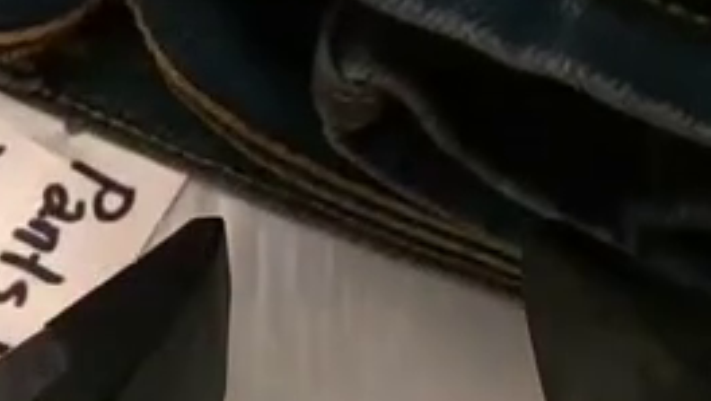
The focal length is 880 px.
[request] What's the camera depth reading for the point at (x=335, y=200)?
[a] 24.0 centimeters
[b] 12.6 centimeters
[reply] b
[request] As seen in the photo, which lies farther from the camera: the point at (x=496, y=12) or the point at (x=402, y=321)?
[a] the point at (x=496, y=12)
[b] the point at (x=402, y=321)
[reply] b
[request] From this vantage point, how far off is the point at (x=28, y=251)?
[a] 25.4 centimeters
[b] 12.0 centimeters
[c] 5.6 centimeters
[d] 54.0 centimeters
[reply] b
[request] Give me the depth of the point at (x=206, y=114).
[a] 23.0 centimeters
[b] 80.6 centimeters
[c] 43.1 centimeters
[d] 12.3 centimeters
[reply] d
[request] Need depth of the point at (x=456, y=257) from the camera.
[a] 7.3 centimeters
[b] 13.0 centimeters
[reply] b
